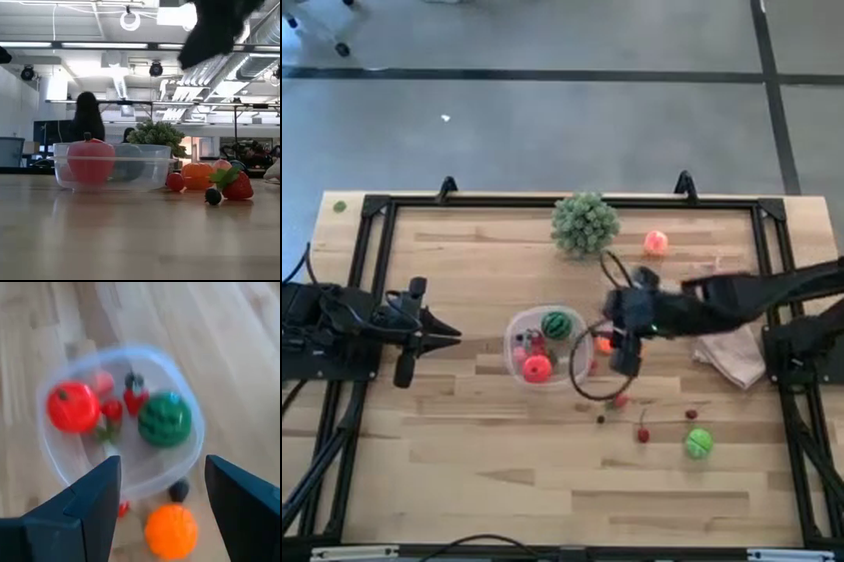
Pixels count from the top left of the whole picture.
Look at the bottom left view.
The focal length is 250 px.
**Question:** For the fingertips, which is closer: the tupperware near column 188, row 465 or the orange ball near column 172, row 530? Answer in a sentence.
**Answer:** Out of the tupperware near column 188, row 465 and the orange ball near column 172, row 530, the TCP is closer to the orange ball.

